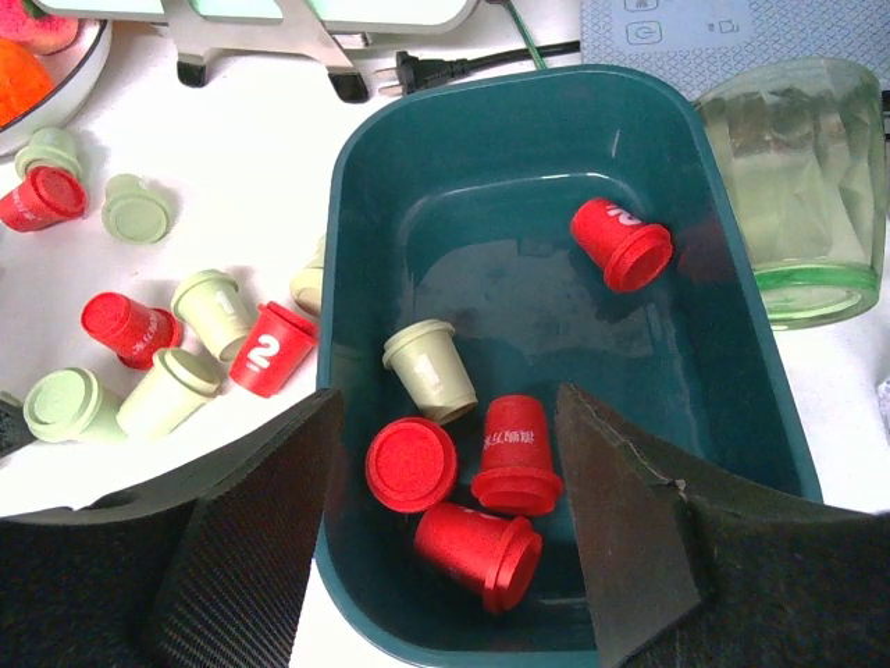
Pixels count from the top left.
From the hand's current position, the dark teal storage basket near column 348, row 169 is to the left.
Relative to the jaws, the side-to-side position of the power plug near column 402, row 70 is 2.4 centimeters to the left.
The dark teal storage basket near column 348, row 169 has a depth from the camera of 25.4 centimeters.
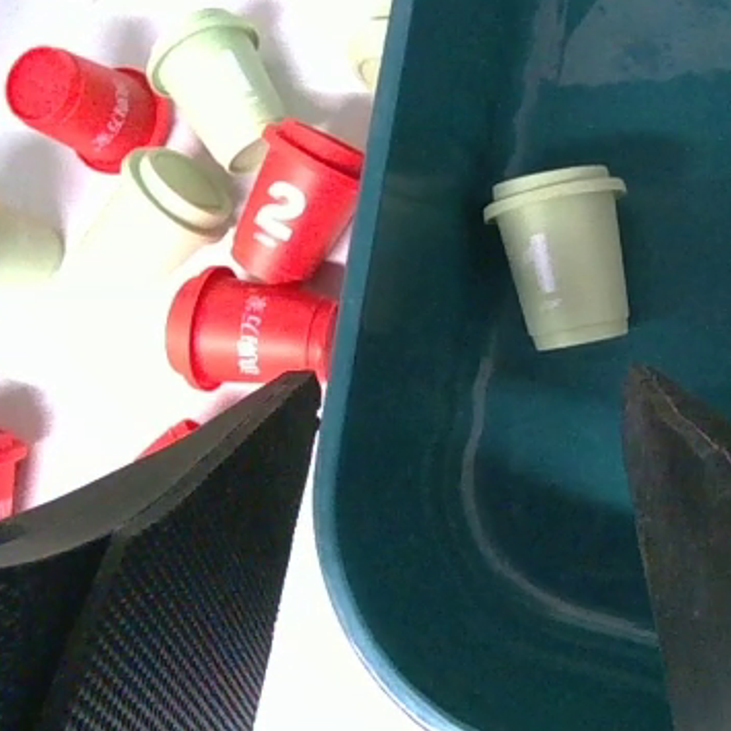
Relative to the jaws, the side-to-side position of the dark teal basket near column 423, row 64 is 0.5 centimeters to the left.
The dark teal basket near column 423, row 64 has a depth from the camera of 18.7 centimeters.
